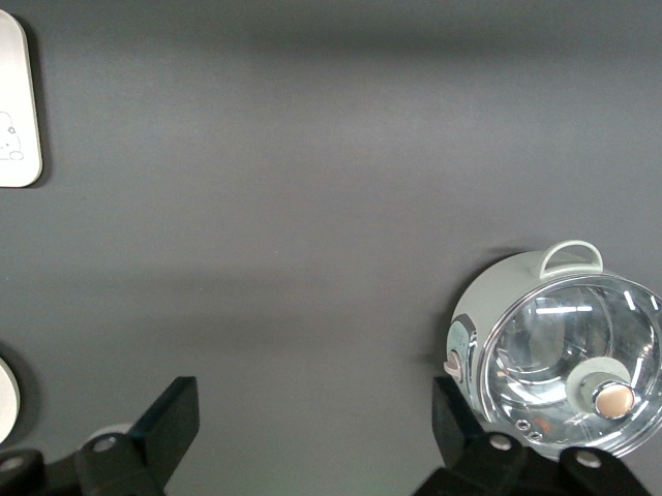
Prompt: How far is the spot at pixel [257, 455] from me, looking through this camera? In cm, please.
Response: 64 cm, roughly.

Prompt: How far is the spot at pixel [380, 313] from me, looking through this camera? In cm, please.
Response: 59 cm, roughly.

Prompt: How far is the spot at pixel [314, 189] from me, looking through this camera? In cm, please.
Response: 55 cm, roughly.

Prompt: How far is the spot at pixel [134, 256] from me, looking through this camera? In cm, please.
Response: 57 cm, roughly.

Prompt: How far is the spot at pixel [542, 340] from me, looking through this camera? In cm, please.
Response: 57 cm, roughly.

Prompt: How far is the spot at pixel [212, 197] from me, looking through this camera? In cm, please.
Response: 56 cm, roughly.

